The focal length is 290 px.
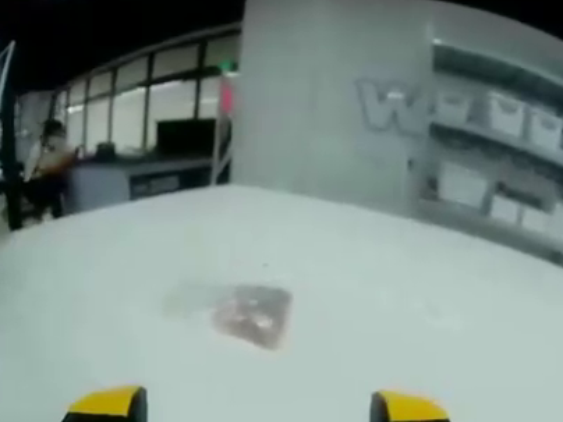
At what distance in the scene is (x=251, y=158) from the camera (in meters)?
2.801

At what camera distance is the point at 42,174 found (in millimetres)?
1979

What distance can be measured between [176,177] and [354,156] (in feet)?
4.889

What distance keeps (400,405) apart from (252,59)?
3.042m

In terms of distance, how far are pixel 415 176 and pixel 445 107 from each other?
60.3 centimetres

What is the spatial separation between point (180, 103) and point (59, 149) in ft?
6.307

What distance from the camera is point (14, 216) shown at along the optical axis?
0.475 metres

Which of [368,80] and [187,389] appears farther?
[368,80]

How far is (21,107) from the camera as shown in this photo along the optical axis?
10.807ft

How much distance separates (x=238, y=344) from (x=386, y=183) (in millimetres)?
2263

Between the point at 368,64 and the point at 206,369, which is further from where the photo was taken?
the point at 368,64

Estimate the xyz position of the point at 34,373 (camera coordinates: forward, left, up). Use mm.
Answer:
(146, 198, -123)

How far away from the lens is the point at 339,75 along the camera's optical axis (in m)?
2.350

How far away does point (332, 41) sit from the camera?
2.322 meters

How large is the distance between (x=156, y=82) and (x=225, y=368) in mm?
4417

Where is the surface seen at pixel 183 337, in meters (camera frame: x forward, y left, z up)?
(0.237, 0.088, -0.113)

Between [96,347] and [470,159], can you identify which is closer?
[96,347]

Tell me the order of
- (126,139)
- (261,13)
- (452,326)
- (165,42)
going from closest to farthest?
(452,326), (261,13), (165,42), (126,139)

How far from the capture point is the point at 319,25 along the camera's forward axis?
2341 mm

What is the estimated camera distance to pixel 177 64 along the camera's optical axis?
11.741ft

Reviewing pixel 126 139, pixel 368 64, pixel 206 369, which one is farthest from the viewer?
pixel 126 139

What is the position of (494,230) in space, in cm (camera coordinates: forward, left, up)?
(166.3, -147.8, -6.6)

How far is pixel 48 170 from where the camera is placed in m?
1.993
